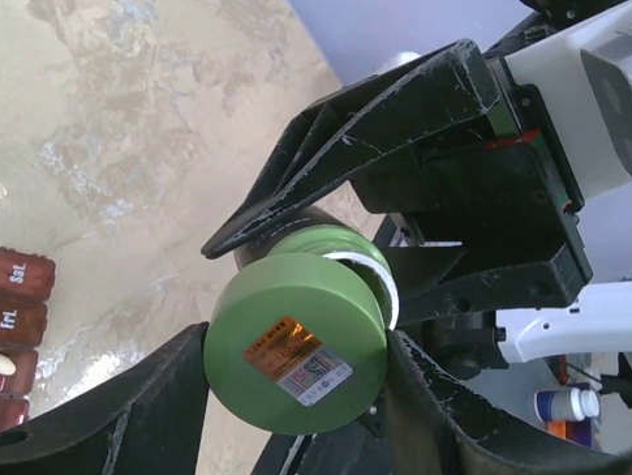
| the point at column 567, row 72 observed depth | 6.2 inches |
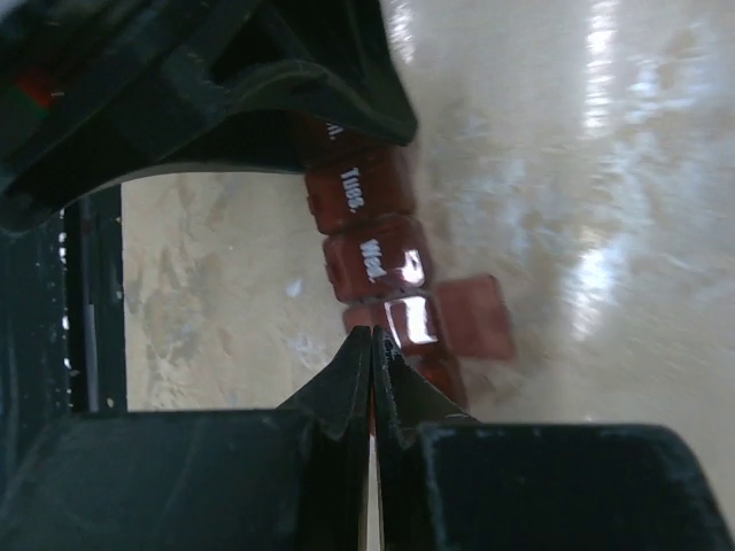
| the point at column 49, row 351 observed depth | 10.5 inches |
